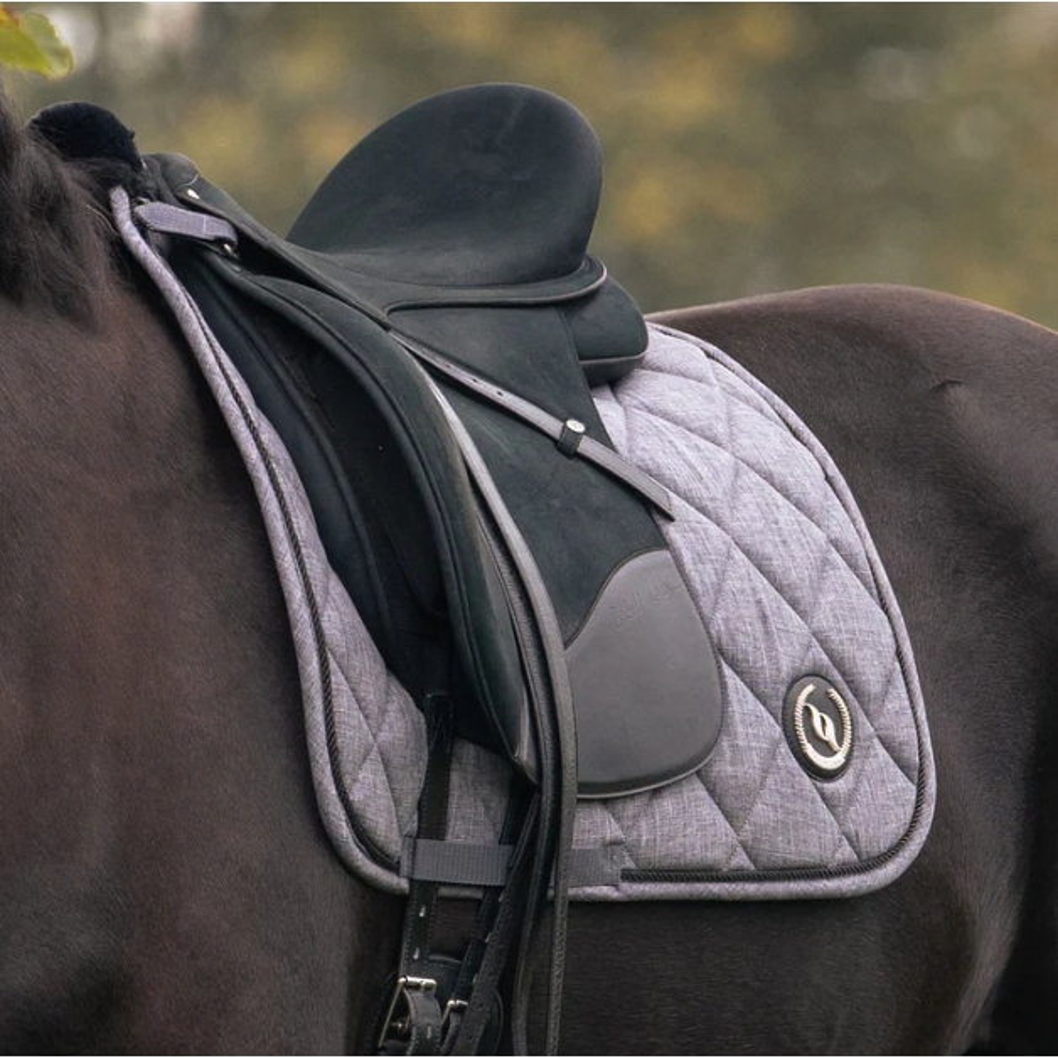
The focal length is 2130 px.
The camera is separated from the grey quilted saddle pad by 1.73m.
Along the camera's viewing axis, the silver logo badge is 1.73m out.
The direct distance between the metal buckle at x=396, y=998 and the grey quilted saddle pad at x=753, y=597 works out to 0.44m.
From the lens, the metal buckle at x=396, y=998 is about 1.54m away.
